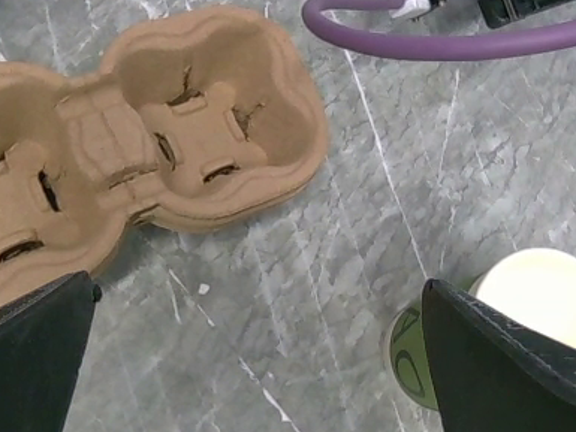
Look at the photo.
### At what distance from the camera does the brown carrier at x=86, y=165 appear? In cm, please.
25.9 cm.

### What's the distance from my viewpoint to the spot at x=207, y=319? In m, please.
The camera is 0.326 m from the spot at x=207, y=319.

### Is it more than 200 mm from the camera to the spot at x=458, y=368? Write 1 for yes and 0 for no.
0

